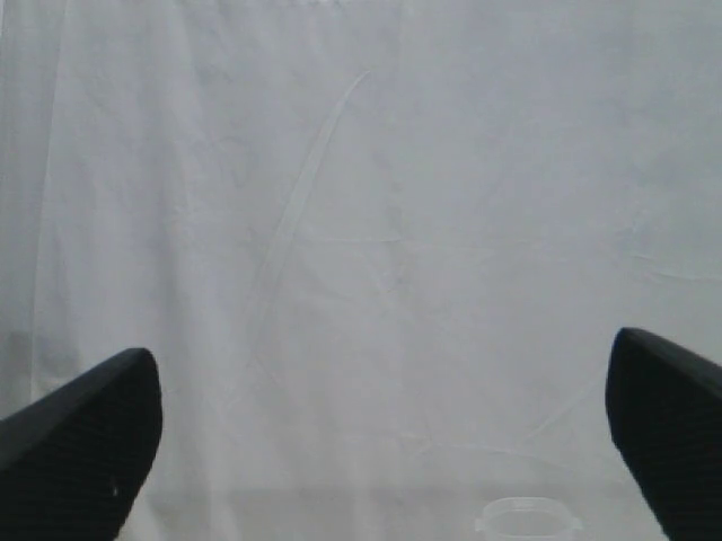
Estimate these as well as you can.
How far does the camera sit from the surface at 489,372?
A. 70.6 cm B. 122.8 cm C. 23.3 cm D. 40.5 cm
A.
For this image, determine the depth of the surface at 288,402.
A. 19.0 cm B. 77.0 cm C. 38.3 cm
B.
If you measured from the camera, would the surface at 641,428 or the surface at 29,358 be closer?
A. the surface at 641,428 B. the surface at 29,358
A.
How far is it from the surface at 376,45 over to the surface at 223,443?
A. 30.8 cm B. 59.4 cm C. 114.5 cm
B.
